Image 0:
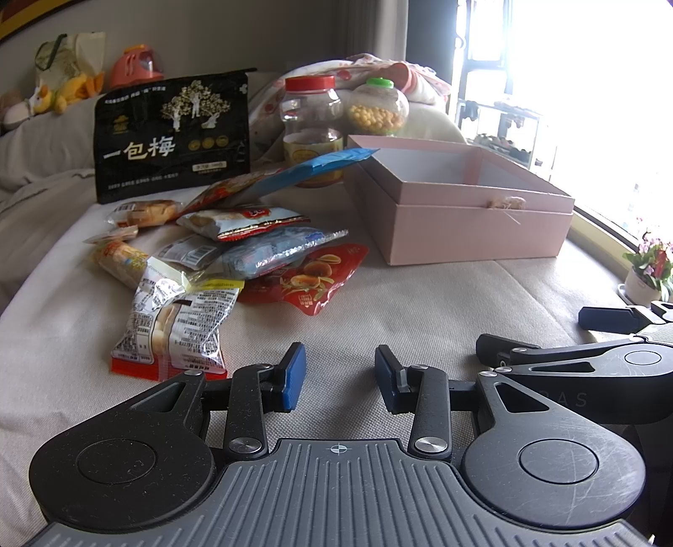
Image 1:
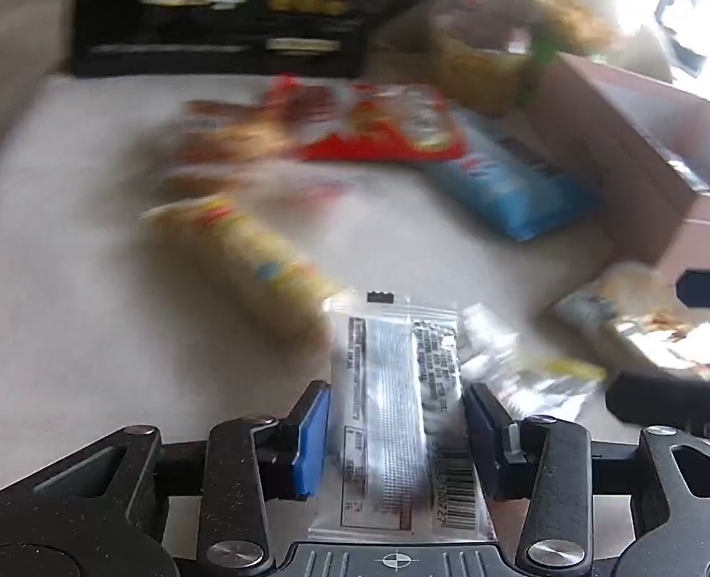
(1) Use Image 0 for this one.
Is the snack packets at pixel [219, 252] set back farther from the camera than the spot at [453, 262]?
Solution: Nope
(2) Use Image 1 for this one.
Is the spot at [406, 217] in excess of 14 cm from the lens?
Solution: Yep
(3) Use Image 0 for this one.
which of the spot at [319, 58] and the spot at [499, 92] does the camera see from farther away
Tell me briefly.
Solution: The spot at [499, 92], by depth.
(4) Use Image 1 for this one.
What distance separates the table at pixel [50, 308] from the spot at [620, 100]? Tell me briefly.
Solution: Roughly 44.2 cm.
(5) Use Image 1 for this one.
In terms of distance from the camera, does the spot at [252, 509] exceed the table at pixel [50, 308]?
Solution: Nope
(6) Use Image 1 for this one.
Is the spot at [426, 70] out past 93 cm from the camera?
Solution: Nope
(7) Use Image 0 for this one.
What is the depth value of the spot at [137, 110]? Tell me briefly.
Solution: About 32.7 cm from the camera.
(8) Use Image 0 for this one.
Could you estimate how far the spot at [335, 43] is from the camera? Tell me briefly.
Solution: The spot at [335, 43] sits about 95.9 cm away.
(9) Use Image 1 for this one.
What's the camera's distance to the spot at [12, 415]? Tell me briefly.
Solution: 16.3 cm, roughly.
